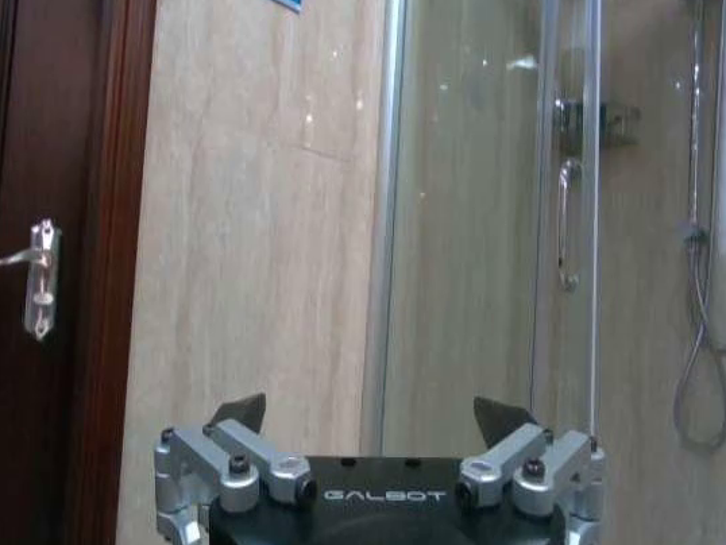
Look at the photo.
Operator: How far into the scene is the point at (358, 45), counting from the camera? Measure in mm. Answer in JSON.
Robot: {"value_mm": 1002}
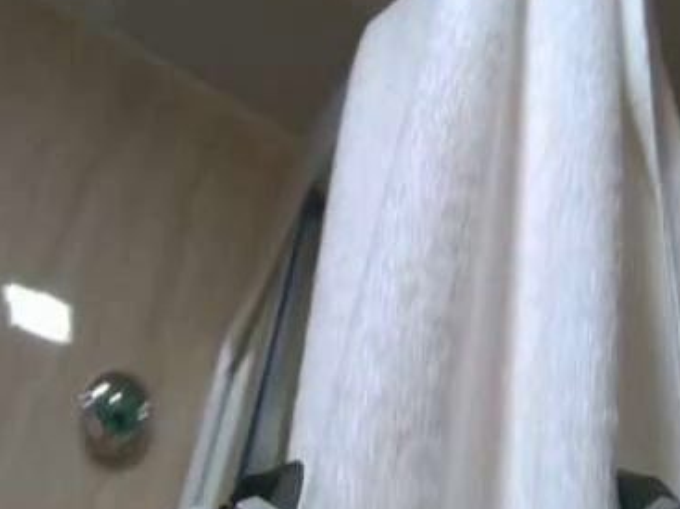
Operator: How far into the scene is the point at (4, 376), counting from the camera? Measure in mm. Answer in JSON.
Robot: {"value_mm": 859}
